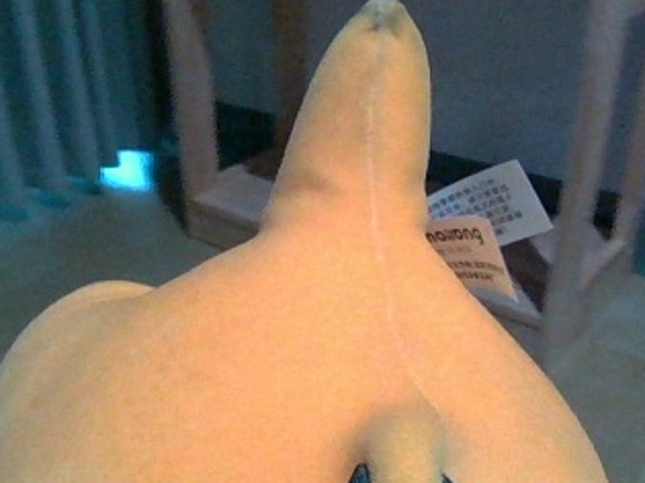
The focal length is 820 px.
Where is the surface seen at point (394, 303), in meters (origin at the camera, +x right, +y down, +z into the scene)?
(0.013, 0.011, 0.146)

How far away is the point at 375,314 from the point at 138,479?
0.161ft

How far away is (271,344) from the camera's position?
13.5 centimetres

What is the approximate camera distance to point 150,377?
0.14 metres

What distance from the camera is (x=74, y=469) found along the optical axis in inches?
5.03

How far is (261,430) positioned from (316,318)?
2.7 cm

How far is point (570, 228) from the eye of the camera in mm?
965

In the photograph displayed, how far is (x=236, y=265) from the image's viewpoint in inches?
6.12

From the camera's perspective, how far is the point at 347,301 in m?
0.14

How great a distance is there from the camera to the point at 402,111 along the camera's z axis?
16.7 centimetres

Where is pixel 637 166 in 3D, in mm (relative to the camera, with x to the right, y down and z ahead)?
(454, -107, 1182)

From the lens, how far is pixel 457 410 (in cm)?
12.6

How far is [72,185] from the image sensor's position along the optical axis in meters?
1.51

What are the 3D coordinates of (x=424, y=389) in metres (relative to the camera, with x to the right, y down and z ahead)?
(0.016, 0.023, 0.127)
